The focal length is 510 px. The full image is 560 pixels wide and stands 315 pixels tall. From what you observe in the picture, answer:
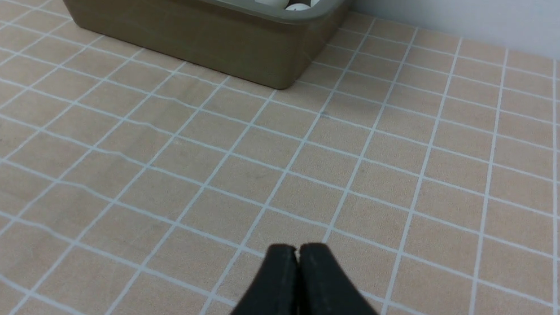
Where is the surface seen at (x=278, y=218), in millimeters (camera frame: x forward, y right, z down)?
(354, -1, 42)

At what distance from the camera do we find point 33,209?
34.8cm

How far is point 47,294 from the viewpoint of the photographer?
0.989 feet

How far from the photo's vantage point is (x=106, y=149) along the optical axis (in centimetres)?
39.6

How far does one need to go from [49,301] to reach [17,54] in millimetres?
283

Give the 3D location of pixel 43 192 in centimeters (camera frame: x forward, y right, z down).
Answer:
(35.9, -16.4, 2.4)

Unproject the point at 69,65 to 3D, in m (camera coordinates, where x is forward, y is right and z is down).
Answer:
(0.477, -0.195, -0.086)

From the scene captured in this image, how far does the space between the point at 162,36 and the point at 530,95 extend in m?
0.350

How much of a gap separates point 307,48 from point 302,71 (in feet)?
0.112

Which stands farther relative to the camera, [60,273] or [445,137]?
[445,137]

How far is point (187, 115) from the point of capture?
1.421 ft

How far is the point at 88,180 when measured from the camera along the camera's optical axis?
0.370 m

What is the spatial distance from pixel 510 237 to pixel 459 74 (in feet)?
0.679

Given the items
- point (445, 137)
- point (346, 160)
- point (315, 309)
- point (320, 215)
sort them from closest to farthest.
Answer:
point (315, 309), point (320, 215), point (346, 160), point (445, 137)

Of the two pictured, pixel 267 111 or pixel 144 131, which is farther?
pixel 267 111

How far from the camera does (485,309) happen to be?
0.310m

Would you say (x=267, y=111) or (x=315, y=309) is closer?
(x=315, y=309)

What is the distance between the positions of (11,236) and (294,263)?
0.941ft

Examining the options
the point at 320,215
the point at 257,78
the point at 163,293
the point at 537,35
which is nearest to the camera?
the point at 163,293

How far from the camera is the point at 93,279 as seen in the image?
31.0cm

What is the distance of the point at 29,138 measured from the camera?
1.311 feet

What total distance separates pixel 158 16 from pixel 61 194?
18.4 centimetres

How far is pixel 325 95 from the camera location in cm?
46.7
